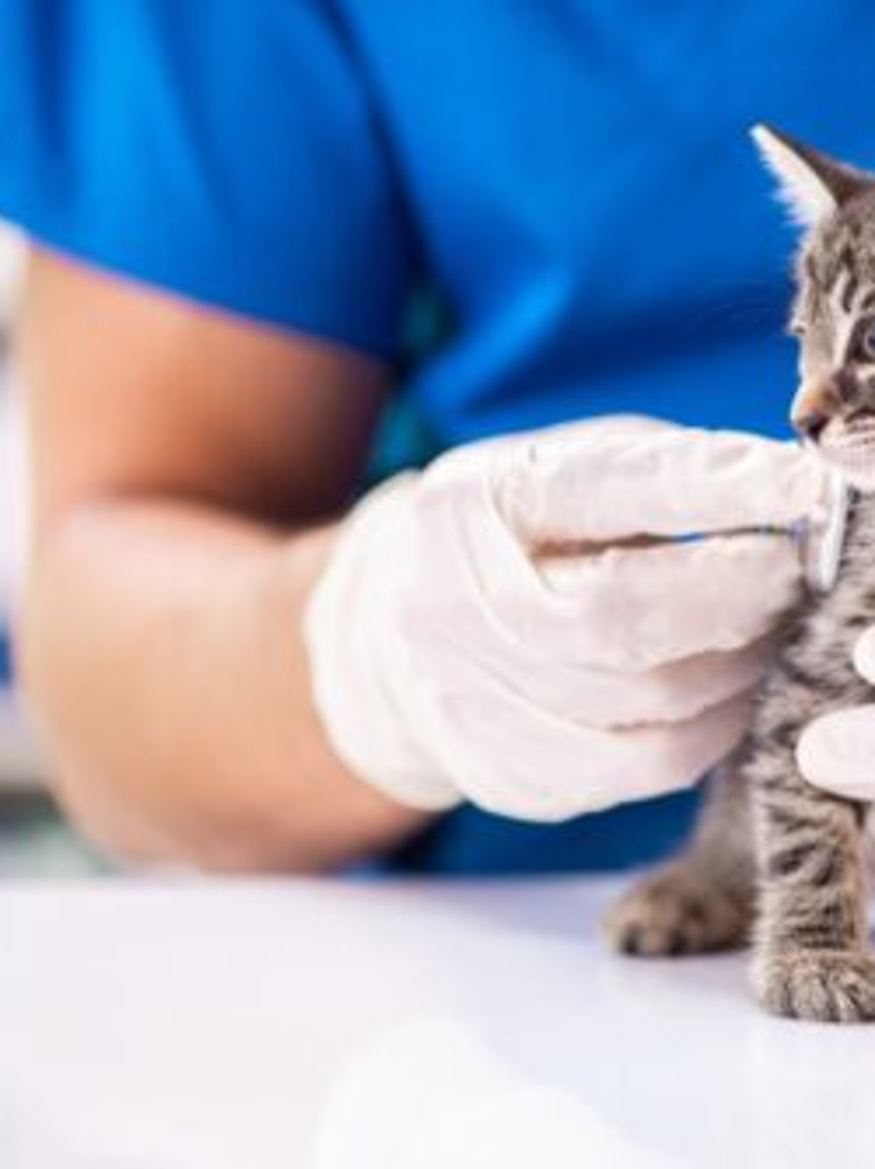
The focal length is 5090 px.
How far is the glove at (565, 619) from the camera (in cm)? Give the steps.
Opposite edges: (309, 596), (795, 596)
Real span ≈ 10.3 cm
Span in the image = 795 - 309 = 486 px
Distance from the camera = focal length · real span / span in the image = 5090 · 10.3 / 486 = 107.9 cm
